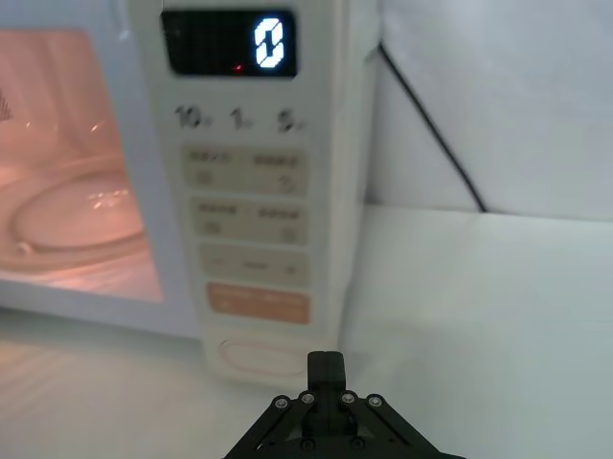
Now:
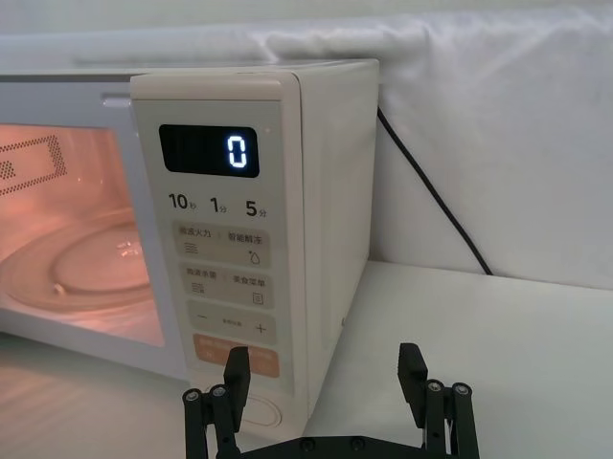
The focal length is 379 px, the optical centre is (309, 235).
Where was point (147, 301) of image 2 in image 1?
[135, 254]
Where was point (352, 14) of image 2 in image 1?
out of view
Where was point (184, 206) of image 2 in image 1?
[195, 123]
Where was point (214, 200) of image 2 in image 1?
[236, 113]
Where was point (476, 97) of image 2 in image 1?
[484, 16]
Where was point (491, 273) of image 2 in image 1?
[487, 210]
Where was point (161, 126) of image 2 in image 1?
[164, 14]
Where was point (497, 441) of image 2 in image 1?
[521, 371]
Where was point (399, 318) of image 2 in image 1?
[404, 260]
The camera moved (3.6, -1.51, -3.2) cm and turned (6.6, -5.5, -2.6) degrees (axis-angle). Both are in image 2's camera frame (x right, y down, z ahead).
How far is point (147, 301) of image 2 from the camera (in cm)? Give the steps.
Match in image 1: (135, 254)
Lens distortion: small
Corrected for the turn = (135, 254) rotated by (-6.6, 5.5, 2.6) degrees = (174, 290)
Parallax in x = 174 - 147 = 27 px
Pixels from centre = 174 - 309 = -135 px
Depth = (focal length * move right - pixels from centre * move ahead) / parallax = (379 * 3.6 - (-135) * (-3.2)) / 27 = (1364.4 - 432) / 27 = 932.4 / 27 = 34.5 cm
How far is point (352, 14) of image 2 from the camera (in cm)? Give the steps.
Match in image 1: out of view, so can't triangulate
Depth by eye: about 44.1 cm
